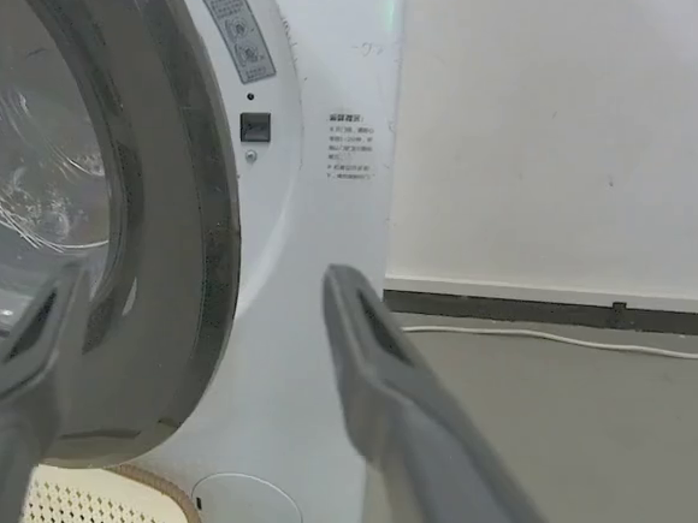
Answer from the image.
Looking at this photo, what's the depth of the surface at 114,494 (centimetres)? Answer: 55.6cm
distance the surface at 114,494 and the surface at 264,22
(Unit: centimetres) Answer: 46.3cm
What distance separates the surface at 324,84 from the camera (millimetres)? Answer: 393mm
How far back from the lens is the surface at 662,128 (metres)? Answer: 0.946m
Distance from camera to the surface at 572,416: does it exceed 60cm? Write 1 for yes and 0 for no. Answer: 1
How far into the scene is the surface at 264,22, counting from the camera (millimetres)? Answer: 392mm
